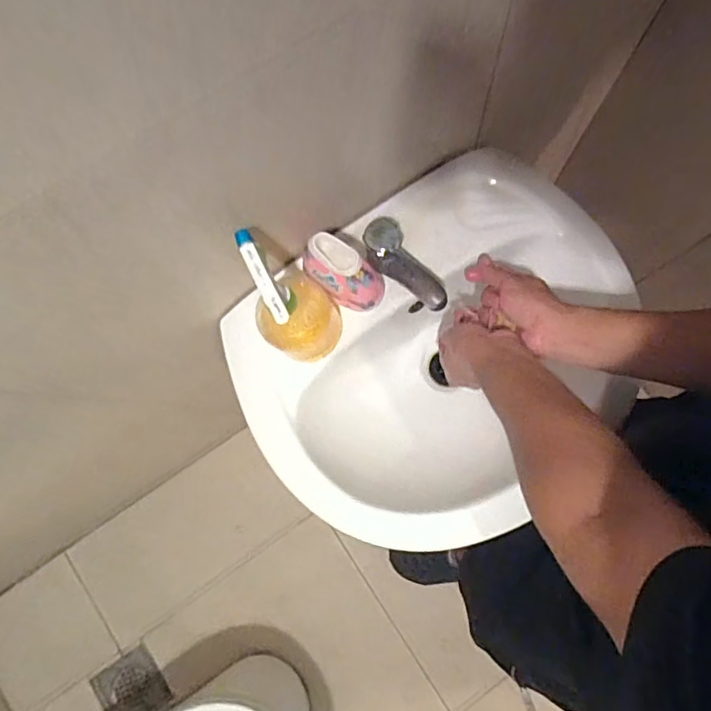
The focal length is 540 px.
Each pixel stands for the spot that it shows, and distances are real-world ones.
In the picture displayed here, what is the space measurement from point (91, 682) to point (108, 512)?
414mm

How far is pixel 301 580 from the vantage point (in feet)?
4.867

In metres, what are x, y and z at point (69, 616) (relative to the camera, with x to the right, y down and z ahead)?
(-0.726, 0.666, 1.504)

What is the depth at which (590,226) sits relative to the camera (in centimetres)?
68.6

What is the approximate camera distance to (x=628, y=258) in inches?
42.36

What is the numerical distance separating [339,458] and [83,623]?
3.937 ft

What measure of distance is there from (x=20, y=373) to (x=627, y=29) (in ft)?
3.044

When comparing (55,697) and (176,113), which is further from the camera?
(55,697)

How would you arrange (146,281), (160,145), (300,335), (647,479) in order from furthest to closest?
(300,335)
(146,281)
(160,145)
(647,479)

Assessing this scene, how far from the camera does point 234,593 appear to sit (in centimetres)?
149.8

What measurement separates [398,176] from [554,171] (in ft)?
2.412

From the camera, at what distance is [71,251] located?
43.4cm

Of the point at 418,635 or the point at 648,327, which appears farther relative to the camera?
the point at 418,635

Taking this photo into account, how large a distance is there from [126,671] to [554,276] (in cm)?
146.8

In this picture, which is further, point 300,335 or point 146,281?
point 300,335

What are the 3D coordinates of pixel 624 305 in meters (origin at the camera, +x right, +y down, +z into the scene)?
(0.344, -0.064, 0.656)

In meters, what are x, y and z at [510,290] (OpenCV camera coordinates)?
(0.172, -0.072, 0.577)

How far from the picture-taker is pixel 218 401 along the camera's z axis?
1.074m

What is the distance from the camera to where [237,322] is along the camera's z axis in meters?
0.714

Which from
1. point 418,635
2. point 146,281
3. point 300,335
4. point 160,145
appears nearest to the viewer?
point 160,145

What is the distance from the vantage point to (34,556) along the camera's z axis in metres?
1.508

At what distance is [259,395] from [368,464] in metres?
0.165

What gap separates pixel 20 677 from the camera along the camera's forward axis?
4.787 feet
